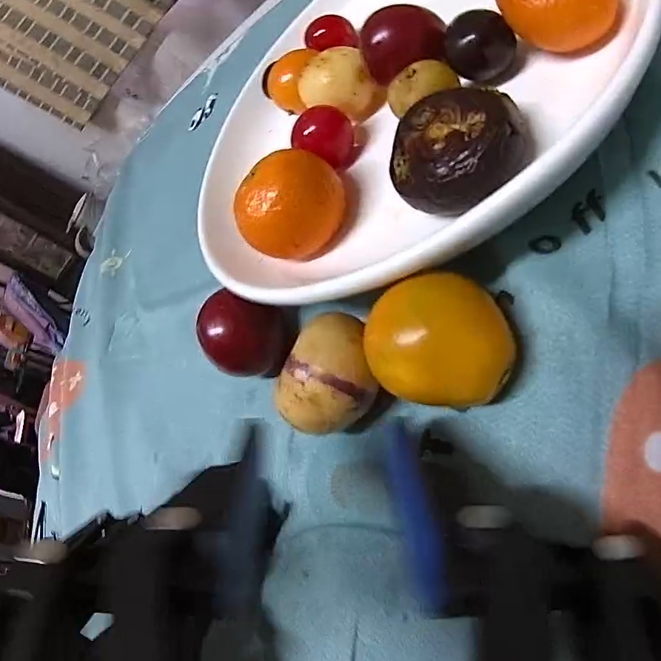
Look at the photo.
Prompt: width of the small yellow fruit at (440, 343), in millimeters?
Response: 40 mm

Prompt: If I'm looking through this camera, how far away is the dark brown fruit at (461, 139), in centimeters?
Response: 12.0 cm

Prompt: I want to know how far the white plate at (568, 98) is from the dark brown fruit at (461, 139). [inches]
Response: 1.9 in

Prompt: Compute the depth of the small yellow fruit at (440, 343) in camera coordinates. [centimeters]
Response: 11.0 cm

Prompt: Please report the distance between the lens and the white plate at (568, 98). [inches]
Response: 4.9 in

